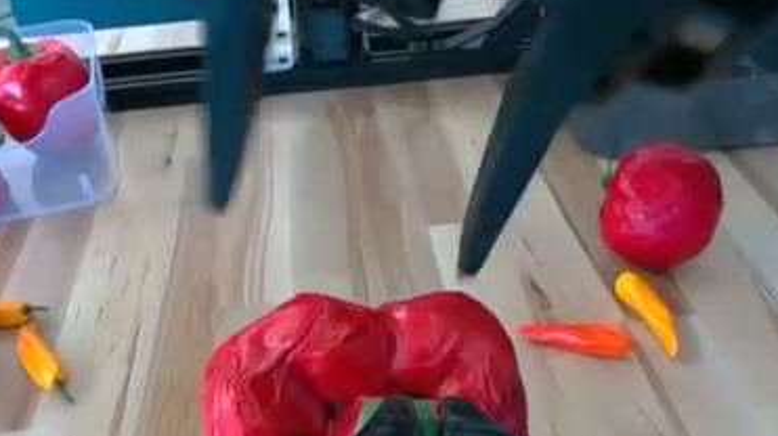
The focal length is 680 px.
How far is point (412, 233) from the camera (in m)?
0.434
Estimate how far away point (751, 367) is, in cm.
34.1
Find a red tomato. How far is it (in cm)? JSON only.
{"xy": [663, 195], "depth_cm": 36.2}
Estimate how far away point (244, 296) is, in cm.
40.1
